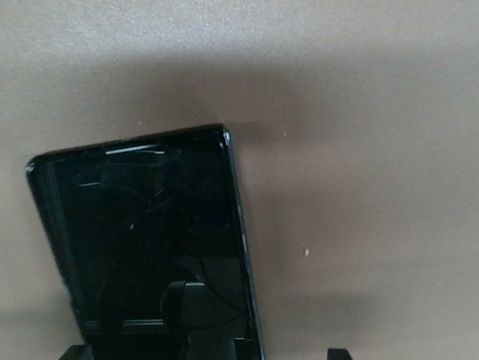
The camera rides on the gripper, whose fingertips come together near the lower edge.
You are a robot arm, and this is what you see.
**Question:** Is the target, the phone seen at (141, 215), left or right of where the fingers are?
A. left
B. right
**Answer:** A

